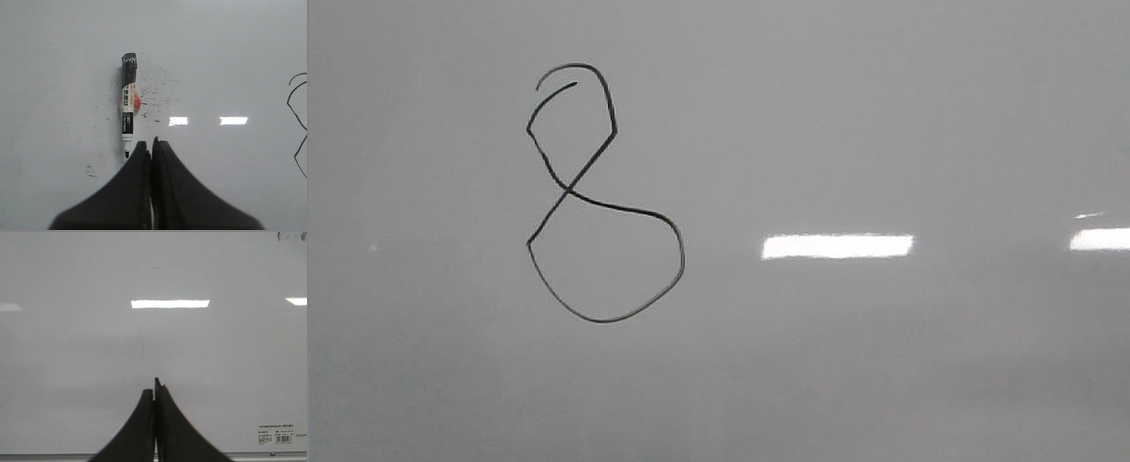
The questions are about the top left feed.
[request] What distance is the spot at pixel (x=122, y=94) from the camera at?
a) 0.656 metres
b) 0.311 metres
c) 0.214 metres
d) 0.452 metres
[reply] b) 0.311 metres
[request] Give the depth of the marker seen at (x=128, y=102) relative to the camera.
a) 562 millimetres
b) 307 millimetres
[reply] b) 307 millimetres
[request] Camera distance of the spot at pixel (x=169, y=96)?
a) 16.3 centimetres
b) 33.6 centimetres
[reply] b) 33.6 centimetres
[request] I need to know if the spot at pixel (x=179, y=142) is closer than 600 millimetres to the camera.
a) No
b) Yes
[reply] b) Yes
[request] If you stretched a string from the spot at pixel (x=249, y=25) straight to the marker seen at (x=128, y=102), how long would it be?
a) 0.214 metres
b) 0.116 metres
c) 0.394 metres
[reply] a) 0.214 metres
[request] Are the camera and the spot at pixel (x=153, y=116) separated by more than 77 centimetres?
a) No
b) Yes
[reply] a) No
